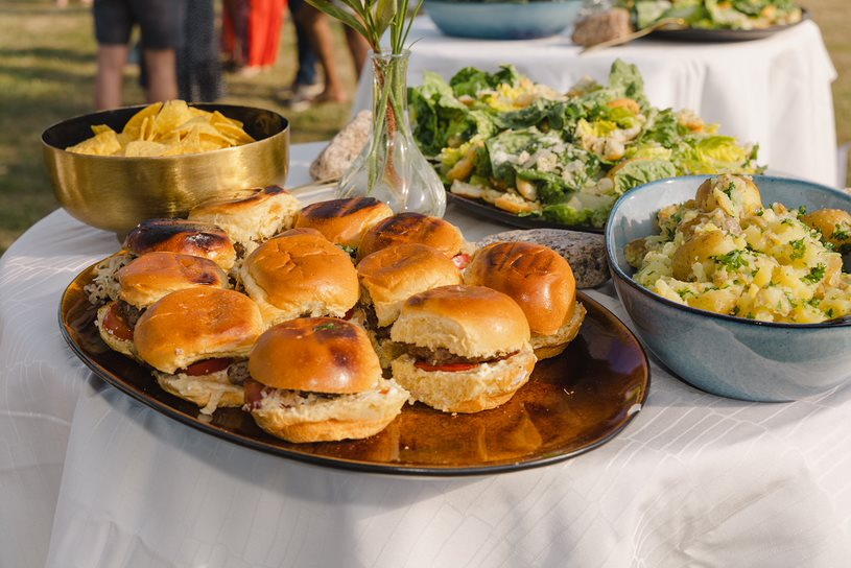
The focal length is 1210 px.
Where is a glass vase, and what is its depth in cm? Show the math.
Position in the image: (394, 148)
Edge pixels: (383, 54), (400, 211)
Size in pixels = √((400 - 383)² + (211 - 54)²) = 158 px
Real size ≈ 12.2 cm
Distance = focal length · real size / size in pixels = 1210 · 12.2 / 158 = 93.4 cm
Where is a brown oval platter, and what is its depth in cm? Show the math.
Position in the image: (422, 432)
Edge pixels: (71, 349), (635, 411)
Size in pixels = √((635 - 71)² + (411 - 349)²) = 567 px
Real size ≈ 32.7 cm
Distance = focal length · real size / size in pixels = 1210 · 32.7 / 567 = 69.8 cm
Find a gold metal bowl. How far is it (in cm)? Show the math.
Position in the image: (161, 175)
Edge pixels: (52, 182), (288, 152)
Size in pixels = √((288 - 52)² + (182 - 152)²) = 238 px
Real size ≈ 17.7 cm
Distance = focal length · real size / size in pixels = 1210 · 17.7 / 238 = 90.0 cm
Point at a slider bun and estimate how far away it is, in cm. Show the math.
Position in the image: (335, 415)
Edge pixels: (258, 425), (406, 400)
Size in pixels = √((406 - 258)² + (425 - 400)²) = 150 px
Real size ≈ 8.4 cm
Distance = focal length · real size / size in pixels = 1210 · 8.4 / 150 = 67.8 cm
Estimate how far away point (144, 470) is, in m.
0.71
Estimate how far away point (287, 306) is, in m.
0.74
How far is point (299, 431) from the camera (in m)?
0.67
